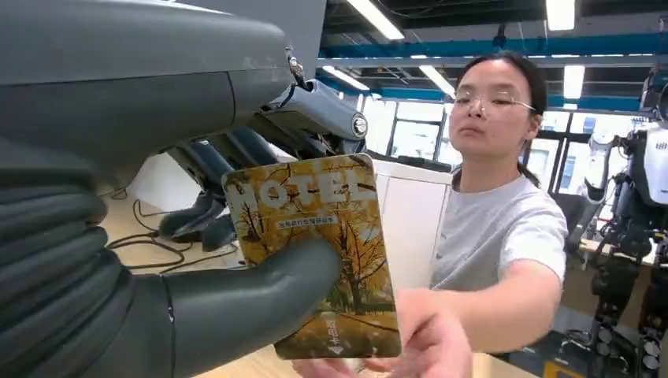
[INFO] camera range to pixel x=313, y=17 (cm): 44.9
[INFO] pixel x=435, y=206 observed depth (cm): 50.9
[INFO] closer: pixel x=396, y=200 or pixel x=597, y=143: pixel x=396, y=200
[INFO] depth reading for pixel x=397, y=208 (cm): 41.9
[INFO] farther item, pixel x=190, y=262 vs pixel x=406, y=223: pixel x=190, y=262
